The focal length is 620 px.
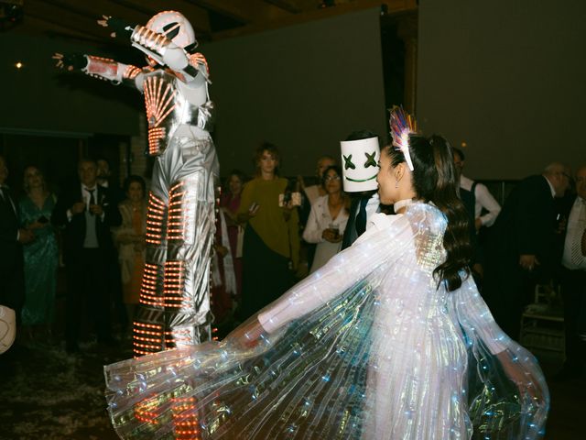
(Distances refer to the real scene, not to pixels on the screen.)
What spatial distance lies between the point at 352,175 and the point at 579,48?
2798mm

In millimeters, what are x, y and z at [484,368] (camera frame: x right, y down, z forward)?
(595, 462, 1929)

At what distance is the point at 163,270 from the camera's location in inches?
116

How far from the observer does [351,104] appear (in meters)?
6.15

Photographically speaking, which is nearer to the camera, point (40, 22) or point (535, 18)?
point (535, 18)

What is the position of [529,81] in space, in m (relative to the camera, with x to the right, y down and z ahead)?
(1.89, -1.11, 4.97)

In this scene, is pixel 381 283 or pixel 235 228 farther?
pixel 235 228

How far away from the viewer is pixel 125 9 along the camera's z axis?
6797mm

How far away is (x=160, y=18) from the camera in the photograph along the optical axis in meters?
2.93

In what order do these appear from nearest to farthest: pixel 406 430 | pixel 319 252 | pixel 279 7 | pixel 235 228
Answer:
1. pixel 406 430
2. pixel 319 252
3. pixel 235 228
4. pixel 279 7

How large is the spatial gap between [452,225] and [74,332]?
3.55 meters

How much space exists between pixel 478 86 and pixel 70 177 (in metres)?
3.42

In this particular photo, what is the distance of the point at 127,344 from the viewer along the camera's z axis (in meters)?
4.94

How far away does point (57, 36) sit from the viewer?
24.9 feet

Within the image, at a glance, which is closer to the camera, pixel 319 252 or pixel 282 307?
pixel 282 307

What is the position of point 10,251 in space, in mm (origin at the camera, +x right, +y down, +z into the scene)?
(-1989, 222, 4375)

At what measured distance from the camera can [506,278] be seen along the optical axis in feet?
15.2

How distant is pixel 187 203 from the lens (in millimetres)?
2832

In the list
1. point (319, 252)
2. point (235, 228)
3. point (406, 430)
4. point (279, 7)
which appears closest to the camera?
point (406, 430)

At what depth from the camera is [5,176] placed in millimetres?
4504

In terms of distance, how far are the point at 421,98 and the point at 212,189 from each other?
10.4ft

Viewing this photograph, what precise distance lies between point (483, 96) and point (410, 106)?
83 cm

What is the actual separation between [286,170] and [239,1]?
190 centimetres
